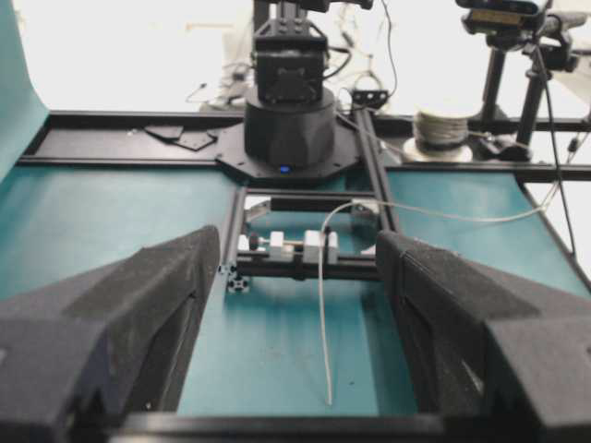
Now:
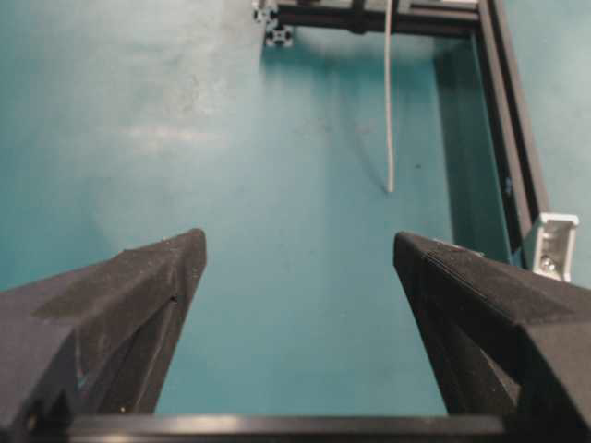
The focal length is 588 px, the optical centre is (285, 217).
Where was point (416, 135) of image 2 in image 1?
[349, 358]
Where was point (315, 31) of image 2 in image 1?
[266, 280]
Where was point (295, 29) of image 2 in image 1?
[250, 278]
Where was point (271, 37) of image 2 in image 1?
[231, 285]
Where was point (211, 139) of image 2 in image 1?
hidden
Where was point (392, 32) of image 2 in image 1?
[325, 277]
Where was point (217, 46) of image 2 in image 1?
hidden
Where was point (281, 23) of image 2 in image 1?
[239, 274]
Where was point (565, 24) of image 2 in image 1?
hidden
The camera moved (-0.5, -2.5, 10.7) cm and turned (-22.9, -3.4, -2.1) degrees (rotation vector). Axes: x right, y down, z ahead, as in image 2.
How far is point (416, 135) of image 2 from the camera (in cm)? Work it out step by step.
Same point in image 1: (349, 358)
Lens distortion: small
Without the rotation = (349, 358) rotated by (22.9, 3.4, 2.1) degrees = (383, 123)
Shift in x = 383 - 416 = -33 px
Pixels from centre = 383 - 285 = 98 px
Depth = (focal length · move right - pixels from centre · move ahead) / shift = (588 · (-0.5) - 98 · 10.7) / (-33) = (-294 - 1048.6) / (-33) = -1342.6 / (-33) = 40.7 cm
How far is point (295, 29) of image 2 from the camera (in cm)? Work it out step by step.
Same point in image 1: (250, 278)
Lens distortion: small
Without the rotation = (250, 278) rotated by (22.9, 3.4, 2.1) degrees = (287, 37)
Shift in x = 287 - 295 = -8 px, too small to triangulate
Depth by eye ≈ 47.4 cm
